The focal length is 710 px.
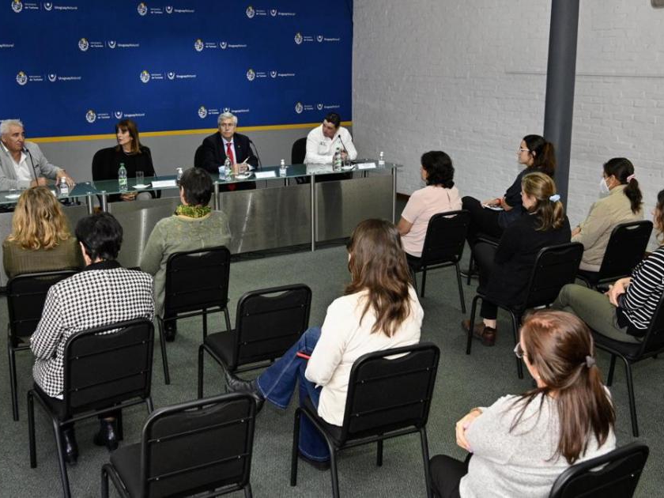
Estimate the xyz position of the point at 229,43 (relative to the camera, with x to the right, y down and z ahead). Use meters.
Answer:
(-1.29, -2.59, 9.03)

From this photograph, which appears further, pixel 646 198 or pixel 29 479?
pixel 646 198

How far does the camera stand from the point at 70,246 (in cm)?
399

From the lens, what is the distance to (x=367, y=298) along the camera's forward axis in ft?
8.50

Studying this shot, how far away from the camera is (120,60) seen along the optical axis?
27.5ft

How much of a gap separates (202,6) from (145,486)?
7.63m

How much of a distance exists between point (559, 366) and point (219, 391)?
2.37 meters

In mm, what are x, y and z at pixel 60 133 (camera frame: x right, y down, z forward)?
(-3107, -1325, 8206)

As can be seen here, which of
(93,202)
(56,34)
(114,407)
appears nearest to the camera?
(114,407)

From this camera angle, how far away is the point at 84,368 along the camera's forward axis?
2735mm

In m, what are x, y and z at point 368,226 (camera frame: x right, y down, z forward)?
(0.14, -0.08, 2.67)

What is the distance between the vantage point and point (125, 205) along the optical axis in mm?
5834

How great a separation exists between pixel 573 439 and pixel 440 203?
10.7ft

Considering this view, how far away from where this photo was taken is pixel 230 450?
2.26m

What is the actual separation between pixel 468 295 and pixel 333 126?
2532 mm

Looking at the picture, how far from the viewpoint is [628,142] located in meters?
6.46

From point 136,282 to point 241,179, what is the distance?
3.37m

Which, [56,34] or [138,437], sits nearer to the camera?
[138,437]

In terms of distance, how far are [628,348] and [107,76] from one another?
22.4ft

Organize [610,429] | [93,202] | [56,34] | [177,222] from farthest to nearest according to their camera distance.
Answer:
[56,34] > [93,202] > [177,222] > [610,429]

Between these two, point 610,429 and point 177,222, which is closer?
point 610,429

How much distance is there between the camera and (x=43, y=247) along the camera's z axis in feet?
12.7

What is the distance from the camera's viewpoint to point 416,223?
5.06 meters
